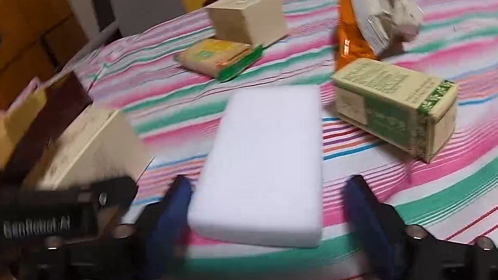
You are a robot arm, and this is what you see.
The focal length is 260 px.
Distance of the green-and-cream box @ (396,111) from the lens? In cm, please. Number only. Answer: 11.7
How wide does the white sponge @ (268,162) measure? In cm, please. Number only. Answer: 5.9
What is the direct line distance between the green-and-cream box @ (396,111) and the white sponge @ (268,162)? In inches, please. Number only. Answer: 2.6
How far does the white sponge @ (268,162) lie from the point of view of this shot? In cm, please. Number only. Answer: 12.1
